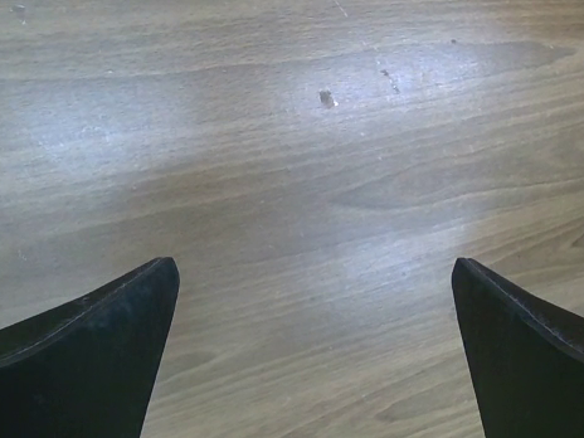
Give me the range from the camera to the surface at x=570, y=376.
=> ~0.074 m
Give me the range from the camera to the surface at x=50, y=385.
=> ~0.090 m
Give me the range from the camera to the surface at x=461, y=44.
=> ~0.287 m
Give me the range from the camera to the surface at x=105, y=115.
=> ~0.245 m
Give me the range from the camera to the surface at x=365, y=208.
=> ~0.283 m
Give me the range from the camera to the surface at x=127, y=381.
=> ~0.121 m
